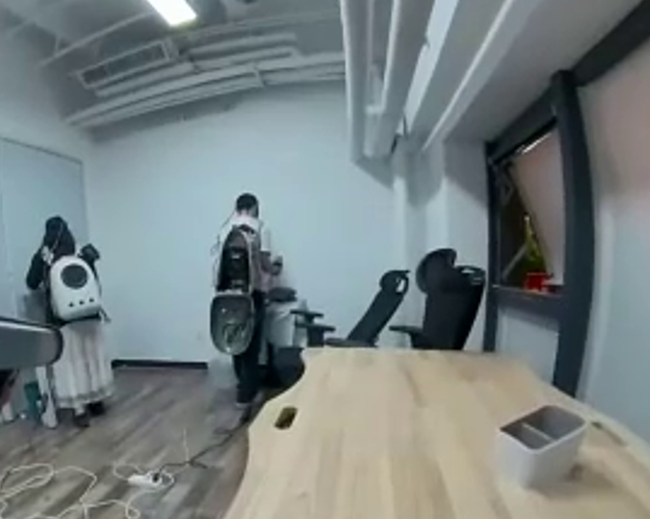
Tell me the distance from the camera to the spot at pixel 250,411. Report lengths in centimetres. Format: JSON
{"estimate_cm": 260}
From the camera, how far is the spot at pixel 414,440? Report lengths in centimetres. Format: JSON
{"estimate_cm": 63}
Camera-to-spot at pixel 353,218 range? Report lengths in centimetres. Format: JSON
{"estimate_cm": 355}
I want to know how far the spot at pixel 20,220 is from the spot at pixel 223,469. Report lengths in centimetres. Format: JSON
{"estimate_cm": 273}
